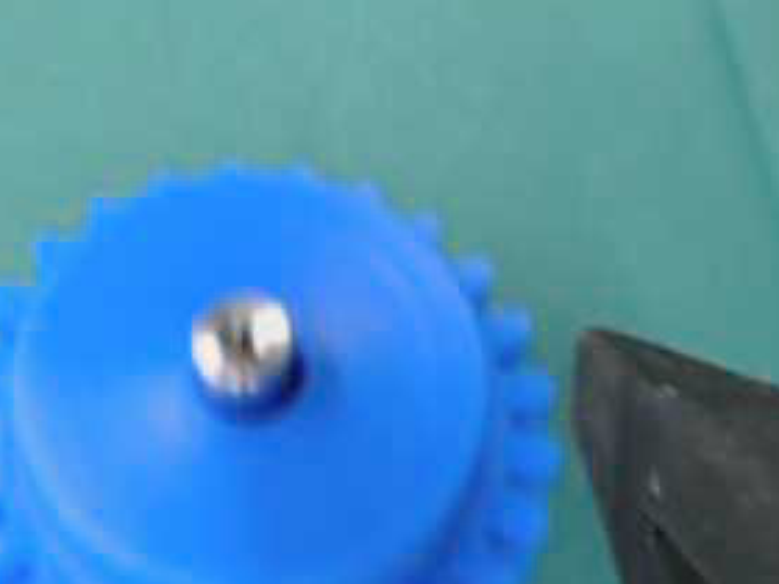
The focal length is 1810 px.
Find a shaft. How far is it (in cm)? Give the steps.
Position in the image: (246, 340)
Edges: (234, 298), (257, 410)
Apparent size = √((257 - 234)² + (410 - 298)²) = 114 px
Physical size ≈ 1.4 cm
Distance = focal length × physical size / apparent size = 1810 × 1.4 / 114 = 22.2 cm
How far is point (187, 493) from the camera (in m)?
0.213
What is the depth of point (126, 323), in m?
0.224
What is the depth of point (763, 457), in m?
0.118
